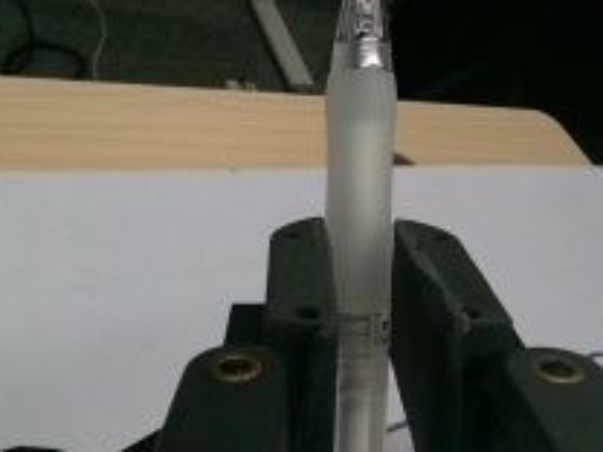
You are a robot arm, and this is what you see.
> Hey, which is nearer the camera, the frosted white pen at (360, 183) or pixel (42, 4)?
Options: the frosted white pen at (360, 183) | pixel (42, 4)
the frosted white pen at (360, 183)
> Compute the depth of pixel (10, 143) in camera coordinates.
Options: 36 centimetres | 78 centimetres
36 centimetres
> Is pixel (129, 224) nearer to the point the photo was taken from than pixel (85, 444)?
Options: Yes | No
No
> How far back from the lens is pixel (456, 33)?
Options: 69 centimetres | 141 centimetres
141 centimetres
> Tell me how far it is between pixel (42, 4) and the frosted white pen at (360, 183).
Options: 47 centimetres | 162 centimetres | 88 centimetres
162 centimetres
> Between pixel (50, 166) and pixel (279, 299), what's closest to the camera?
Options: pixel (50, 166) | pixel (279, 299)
pixel (279, 299)
